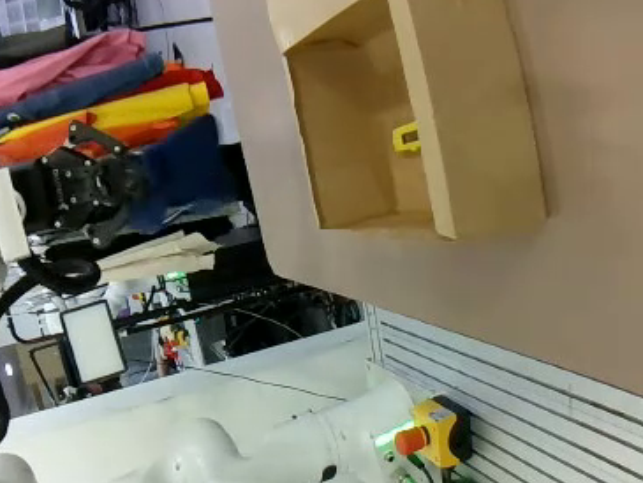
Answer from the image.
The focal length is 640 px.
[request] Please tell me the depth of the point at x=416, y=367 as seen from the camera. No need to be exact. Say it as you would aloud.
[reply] One hundred centimetres.
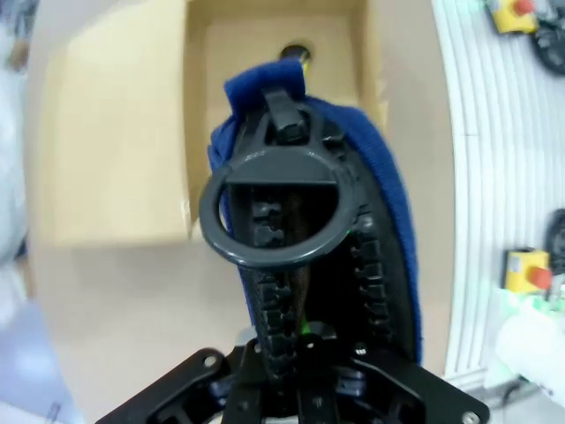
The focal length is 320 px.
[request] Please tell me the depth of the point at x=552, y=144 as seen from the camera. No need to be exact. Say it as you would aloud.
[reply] Forty-eight centimetres.
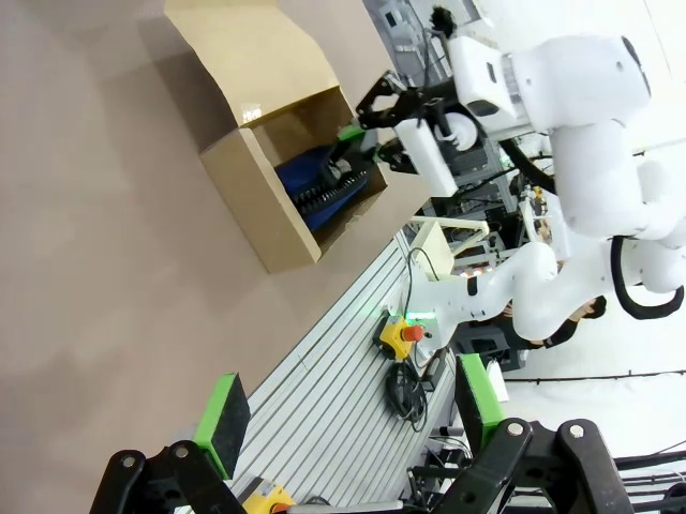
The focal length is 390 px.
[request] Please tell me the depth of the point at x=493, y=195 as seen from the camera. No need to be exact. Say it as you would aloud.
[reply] Two hundred fifty-nine centimetres.
